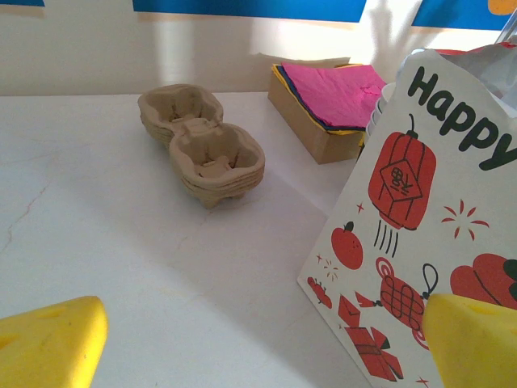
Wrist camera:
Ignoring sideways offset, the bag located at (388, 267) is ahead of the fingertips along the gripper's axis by 11.0 cm.
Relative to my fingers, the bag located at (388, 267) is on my right.
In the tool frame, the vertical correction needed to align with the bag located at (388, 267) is 7.1 cm down.
